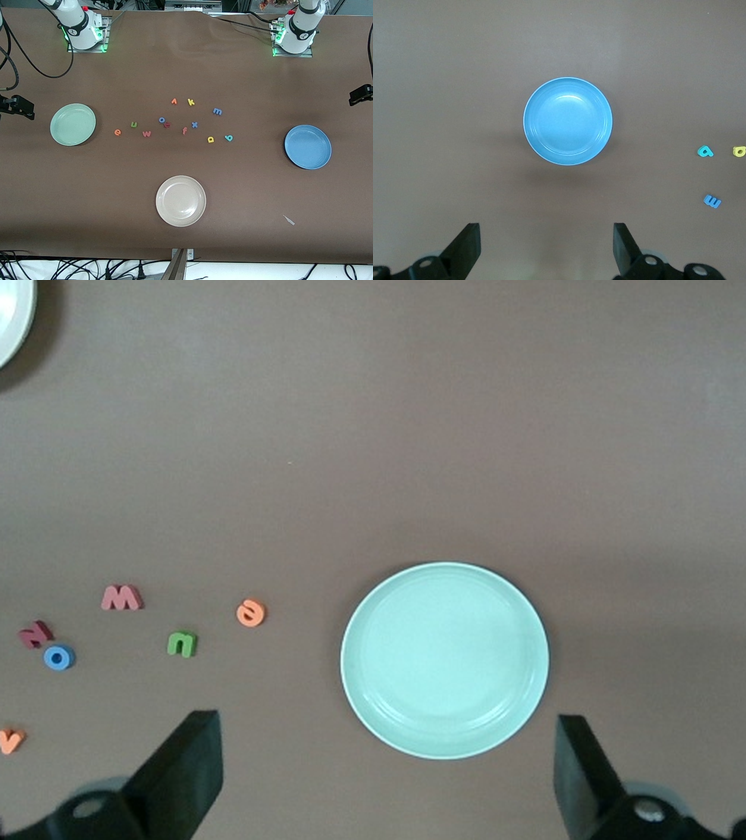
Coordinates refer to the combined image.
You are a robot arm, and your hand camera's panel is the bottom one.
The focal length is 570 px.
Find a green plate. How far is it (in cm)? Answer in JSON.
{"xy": [444, 661], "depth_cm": 56.2}
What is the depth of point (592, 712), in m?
0.575
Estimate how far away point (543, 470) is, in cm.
53.9
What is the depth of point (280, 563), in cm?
55.3
